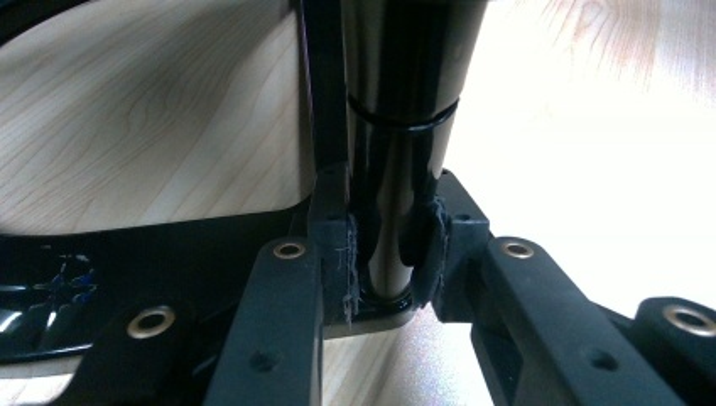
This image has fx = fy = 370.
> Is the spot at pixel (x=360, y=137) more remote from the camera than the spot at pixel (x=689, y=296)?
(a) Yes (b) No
b
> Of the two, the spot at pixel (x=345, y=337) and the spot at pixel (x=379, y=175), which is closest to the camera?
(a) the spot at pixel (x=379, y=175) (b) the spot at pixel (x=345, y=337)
a
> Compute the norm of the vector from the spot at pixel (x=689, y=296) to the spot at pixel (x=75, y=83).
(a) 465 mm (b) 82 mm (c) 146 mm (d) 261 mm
d
